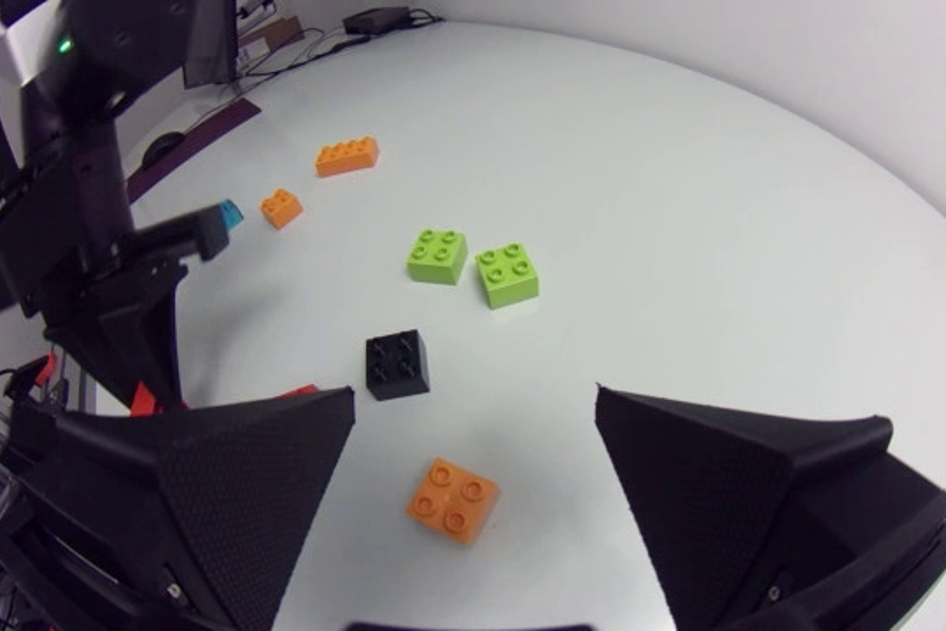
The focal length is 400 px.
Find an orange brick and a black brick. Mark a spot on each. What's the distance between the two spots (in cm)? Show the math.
Orange brick: at (454, 496), depth ≈ 16.0 cm
Black brick: at (398, 365), depth ≈ 20.7 cm
Gap across the image ≈ 6.1 cm
Depth gap = 20.7 − 16.0 = 4.7 cm
Straight-line distance = √(gap across the image² + depth gap²) = √(6.1² + 4.7²) = 7.7 cm
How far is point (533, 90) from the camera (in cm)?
45.9
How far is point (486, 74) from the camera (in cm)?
52.2
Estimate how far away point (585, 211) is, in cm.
29.5
